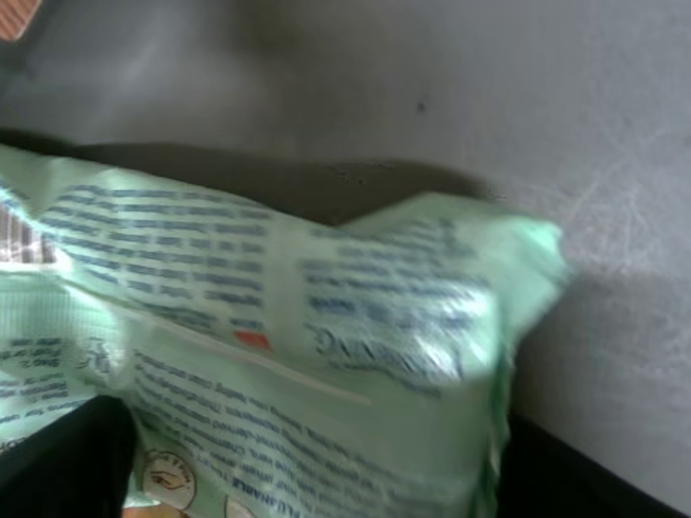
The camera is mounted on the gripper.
To touch the teal packet, the robot must shift its gripper 0 cm to the left, 2 cm up and 0 cm forward.
